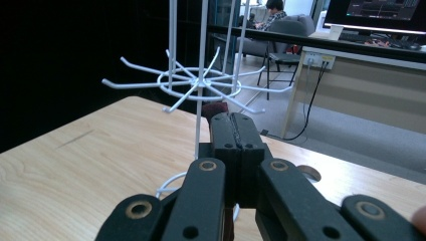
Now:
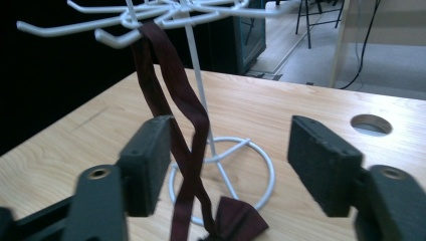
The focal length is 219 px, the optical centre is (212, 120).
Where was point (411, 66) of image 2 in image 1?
[343, 128]
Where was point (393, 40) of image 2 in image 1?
[330, 107]
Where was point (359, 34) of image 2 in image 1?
[306, 97]
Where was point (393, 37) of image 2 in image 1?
[330, 104]
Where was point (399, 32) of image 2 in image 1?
[334, 101]
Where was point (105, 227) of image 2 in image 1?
on the gripper
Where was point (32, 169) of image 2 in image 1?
[12, 181]
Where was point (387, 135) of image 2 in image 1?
[317, 181]
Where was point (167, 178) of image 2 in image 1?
hidden
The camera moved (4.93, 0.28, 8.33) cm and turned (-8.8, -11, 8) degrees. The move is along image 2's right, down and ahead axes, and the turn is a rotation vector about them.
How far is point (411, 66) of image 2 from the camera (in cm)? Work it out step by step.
Match in image 1: (343, 128)
Lens distortion: small
Without the rotation = (343, 128) rotated by (8.8, 11, -8) degrees = (408, 68)
Shift in x = 408 − 411 = -3 px, too small to triangulate
Depth ≈ 154.8 cm
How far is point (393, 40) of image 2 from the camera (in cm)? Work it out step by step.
Match in image 1: (330, 107)
Lens distortion: small
Without the rotation = (330, 107) rotated by (8.8, 11, -8) degrees = (390, 46)
Shift in y = 46 − 40 = 6 px, too small to triangulate
Depth ≈ 113.5 cm
